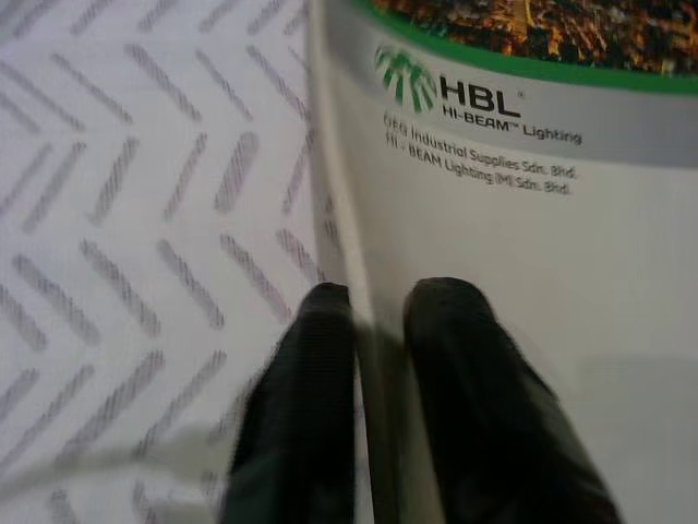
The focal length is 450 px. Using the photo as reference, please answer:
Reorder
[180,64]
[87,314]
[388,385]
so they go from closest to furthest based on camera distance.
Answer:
[388,385] < [87,314] < [180,64]

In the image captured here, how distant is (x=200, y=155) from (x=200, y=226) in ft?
0.07

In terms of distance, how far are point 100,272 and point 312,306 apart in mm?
61

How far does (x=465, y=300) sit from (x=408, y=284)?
0.134 feet

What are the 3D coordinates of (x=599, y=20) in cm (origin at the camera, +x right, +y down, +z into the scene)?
(8.2, -7.9, 14.5)

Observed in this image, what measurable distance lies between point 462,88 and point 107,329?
0.395ft

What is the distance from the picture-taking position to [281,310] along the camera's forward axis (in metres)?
0.12

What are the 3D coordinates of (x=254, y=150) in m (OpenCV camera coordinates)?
(-0.028, -0.032, 0.129)

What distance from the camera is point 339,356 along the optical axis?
0.07 meters

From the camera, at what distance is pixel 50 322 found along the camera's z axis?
11.1 cm

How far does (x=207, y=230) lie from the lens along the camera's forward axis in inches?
4.80

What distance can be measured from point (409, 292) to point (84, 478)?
0.09 m

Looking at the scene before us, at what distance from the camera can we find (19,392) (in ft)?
0.35

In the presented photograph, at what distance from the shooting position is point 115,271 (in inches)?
4.58

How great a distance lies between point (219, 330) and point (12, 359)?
1.94 inches

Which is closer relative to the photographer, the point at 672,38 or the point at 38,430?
the point at 38,430

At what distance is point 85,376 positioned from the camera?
10.9 centimetres

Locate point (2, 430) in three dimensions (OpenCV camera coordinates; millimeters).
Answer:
(-82, 40, 103)

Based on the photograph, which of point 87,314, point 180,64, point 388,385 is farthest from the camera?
point 180,64

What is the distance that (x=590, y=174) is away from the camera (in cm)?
13.3

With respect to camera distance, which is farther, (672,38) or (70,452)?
(672,38)

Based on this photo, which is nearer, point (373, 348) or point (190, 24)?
point (373, 348)

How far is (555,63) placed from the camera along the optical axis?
13.9 centimetres
